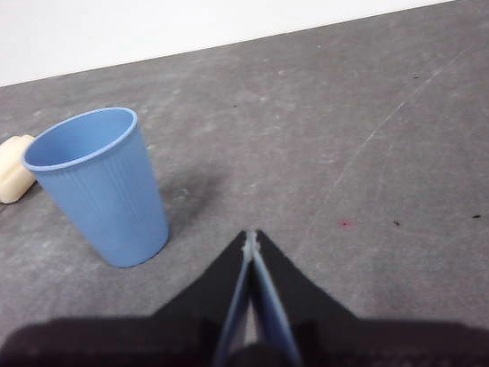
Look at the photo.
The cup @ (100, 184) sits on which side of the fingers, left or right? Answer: left
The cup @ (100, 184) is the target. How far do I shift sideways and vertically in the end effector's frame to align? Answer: 0.099 m to the left, 0.036 m down
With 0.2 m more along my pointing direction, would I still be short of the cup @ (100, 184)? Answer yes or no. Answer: no
